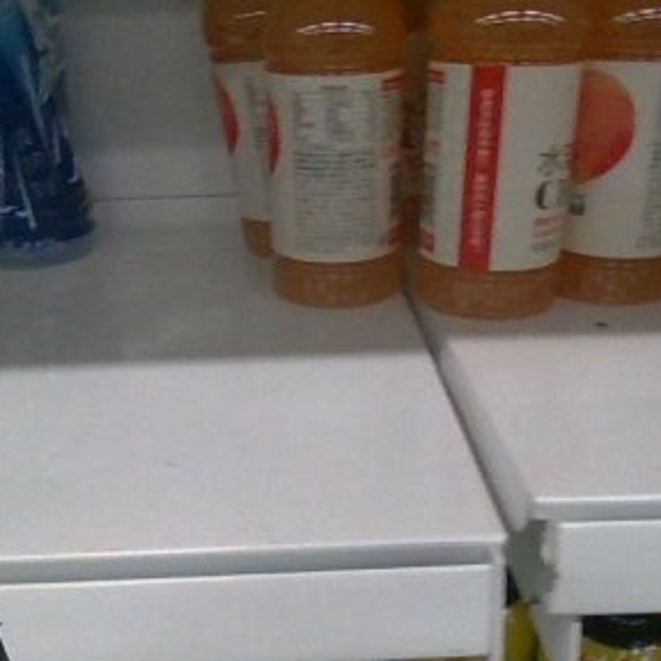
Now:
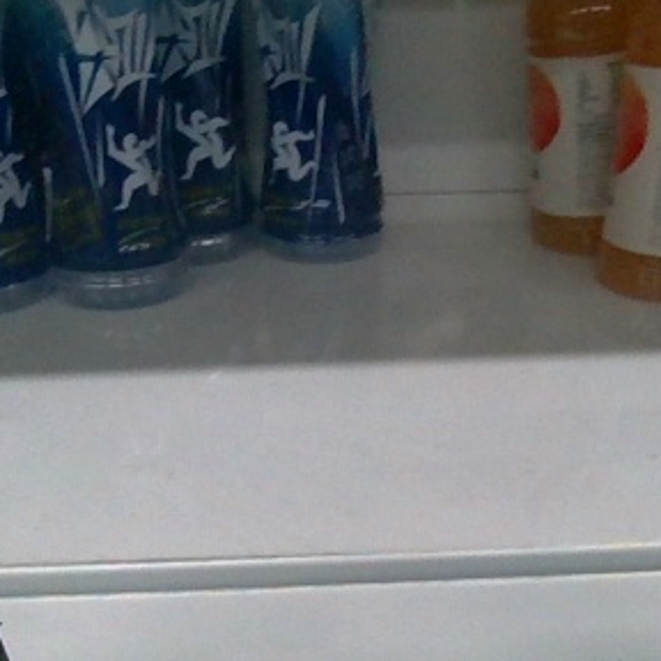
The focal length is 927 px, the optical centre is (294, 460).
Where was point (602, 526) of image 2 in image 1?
[65, 535]
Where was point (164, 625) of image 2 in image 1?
out of view
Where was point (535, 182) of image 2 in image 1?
[236, 186]
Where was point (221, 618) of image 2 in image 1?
out of view
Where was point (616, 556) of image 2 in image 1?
[60, 565]
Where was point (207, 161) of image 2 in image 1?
out of view
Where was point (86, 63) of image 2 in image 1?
out of view
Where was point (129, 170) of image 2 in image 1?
out of view
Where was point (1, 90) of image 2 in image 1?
out of view
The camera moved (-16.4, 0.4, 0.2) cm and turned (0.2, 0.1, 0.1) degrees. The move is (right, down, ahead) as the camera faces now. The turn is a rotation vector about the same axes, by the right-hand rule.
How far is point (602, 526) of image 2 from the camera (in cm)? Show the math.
Match in image 1: (65, 535)
Lens distortion: small
Corrected for the turn = (65, 535) rotated by (-0.2, -0.1, -0.1) degrees = (63, 539)
Parallax in x = 63 - 602 = -539 px
Pixels from centre = 63 - 294 = -231 px
Depth = (focal length · move right - pixels from centre · move ahead) / parallax = (927 · (-16.4) - (-231) · 0.2) / (-539) = (-15202.8 - (-46.2)) / (-539) = -15156.6 / (-539) = 28.1 cm
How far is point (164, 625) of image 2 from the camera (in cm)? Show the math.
Match in image 1: out of view, so can't triangulate
Estimated depth ≈ 27.0 cm
